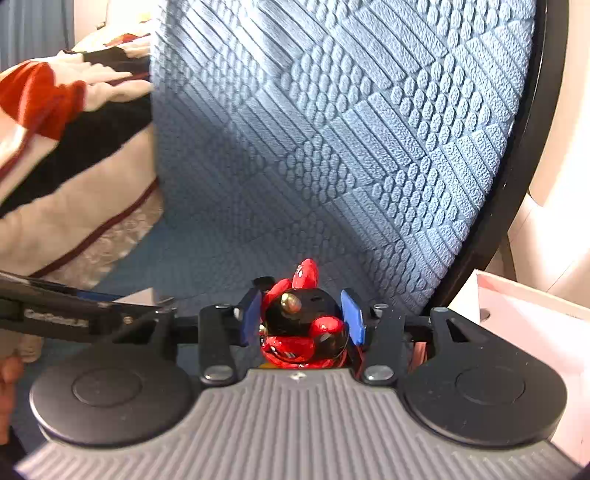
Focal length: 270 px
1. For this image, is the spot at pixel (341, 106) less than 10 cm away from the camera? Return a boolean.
False
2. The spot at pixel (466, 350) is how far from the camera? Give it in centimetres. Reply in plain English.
Somewhere near 5.8 cm.
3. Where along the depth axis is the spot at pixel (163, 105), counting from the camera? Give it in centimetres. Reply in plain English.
25.7 cm from the camera.
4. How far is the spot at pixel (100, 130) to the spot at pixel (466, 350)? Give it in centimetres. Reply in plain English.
About 35.8 cm apart.
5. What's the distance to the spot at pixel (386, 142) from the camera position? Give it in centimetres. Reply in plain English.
The depth is 20.0 cm.
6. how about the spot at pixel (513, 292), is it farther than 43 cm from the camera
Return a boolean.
False
